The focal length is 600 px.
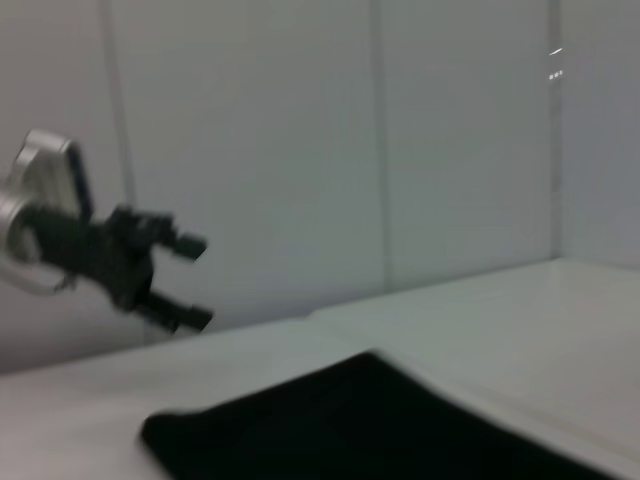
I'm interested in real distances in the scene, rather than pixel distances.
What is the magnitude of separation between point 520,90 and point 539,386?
26.70 inches

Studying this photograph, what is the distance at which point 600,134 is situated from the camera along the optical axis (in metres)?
1.116

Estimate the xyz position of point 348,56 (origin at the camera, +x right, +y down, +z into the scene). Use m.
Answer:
(0.033, -0.280, 0.923)

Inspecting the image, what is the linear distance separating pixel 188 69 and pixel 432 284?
1.763 ft

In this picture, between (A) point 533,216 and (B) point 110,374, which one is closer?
(B) point 110,374

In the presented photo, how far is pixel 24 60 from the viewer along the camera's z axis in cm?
72.0

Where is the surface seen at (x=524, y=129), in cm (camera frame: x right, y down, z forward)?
(36.3, -20.5, 111.8)

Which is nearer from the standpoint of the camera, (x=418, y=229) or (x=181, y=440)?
(x=181, y=440)

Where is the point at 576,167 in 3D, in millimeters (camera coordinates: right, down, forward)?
(476, -140, 1163)

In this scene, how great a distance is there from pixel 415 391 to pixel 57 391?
0.366 metres

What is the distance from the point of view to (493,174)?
109.8 centimetres

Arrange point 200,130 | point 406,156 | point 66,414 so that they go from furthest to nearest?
point 406,156 → point 200,130 → point 66,414

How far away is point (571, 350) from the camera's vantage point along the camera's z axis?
26.50 inches

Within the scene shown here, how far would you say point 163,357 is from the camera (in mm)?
721

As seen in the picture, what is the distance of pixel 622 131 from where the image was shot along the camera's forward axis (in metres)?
1.084

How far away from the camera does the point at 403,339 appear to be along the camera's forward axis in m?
0.740

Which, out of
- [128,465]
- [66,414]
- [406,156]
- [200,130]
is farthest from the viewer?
[406,156]

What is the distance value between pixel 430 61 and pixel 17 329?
72.6cm

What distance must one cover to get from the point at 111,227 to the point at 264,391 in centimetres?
20.9

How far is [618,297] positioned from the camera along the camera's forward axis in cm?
88.1

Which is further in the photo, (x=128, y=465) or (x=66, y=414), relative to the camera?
(x=66, y=414)

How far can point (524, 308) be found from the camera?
84.6 cm

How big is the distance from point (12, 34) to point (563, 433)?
2.347 feet
